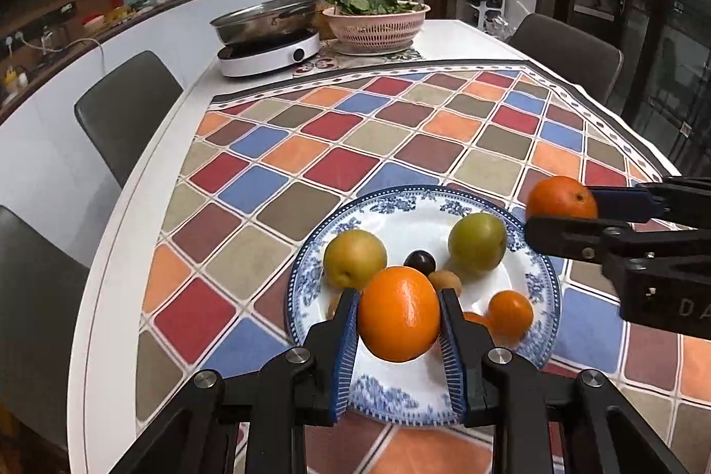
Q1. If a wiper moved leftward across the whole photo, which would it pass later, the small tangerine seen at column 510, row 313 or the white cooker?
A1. The white cooker.

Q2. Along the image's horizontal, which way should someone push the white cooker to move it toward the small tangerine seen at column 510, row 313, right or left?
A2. Right.

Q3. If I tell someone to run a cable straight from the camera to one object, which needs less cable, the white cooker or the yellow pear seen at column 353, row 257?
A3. The yellow pear.

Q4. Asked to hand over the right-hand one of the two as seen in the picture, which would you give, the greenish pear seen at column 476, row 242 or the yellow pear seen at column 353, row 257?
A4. The greenish pear.

